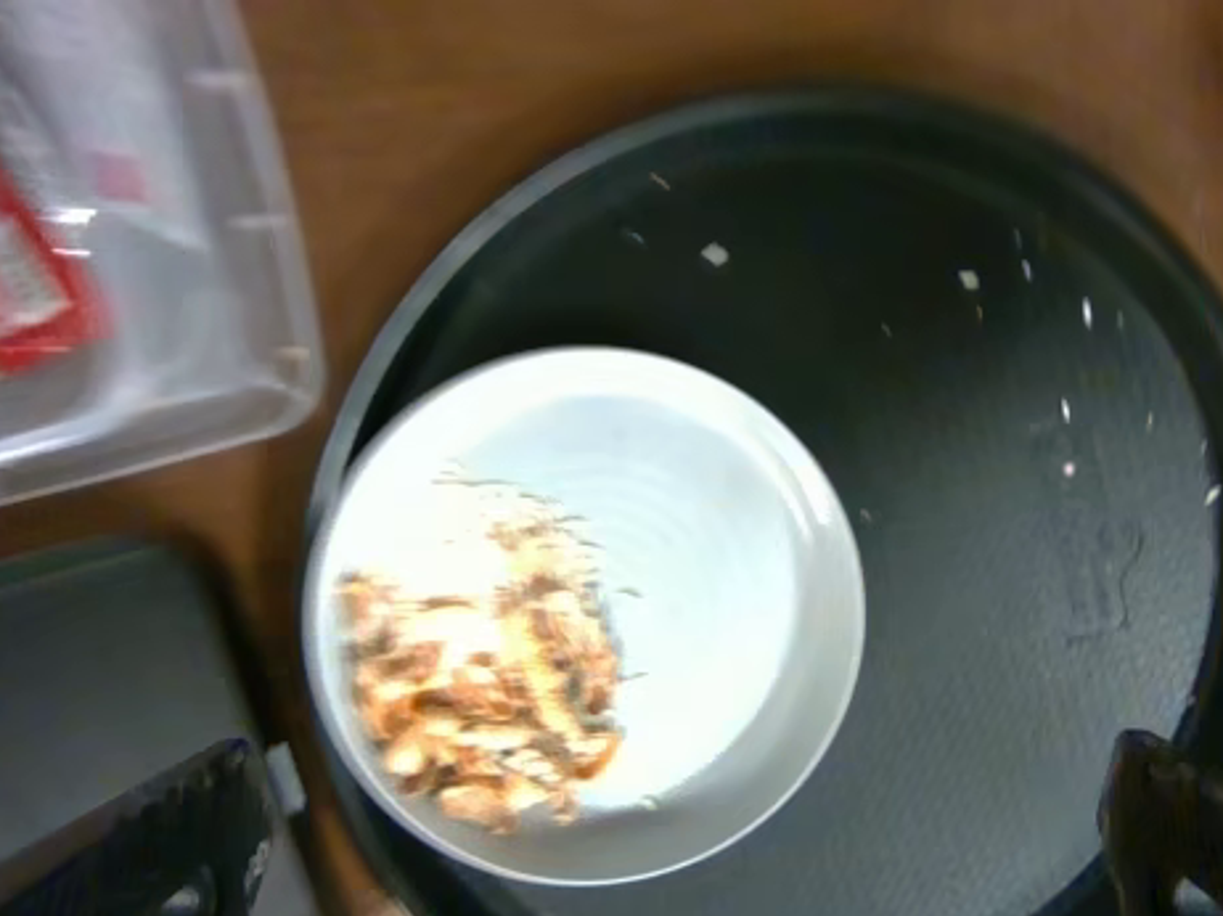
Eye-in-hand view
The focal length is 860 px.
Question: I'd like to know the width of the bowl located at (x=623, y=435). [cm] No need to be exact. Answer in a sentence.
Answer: I'd say 19 cm.

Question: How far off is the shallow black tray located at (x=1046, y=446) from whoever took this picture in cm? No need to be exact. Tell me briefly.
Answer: About 33 cm from the camera.

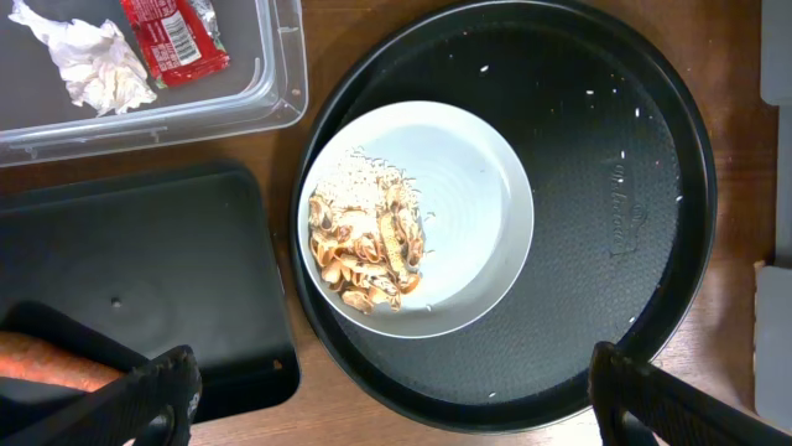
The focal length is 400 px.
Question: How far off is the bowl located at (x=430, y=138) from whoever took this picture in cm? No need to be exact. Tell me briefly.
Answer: About 32 cm from the camera.

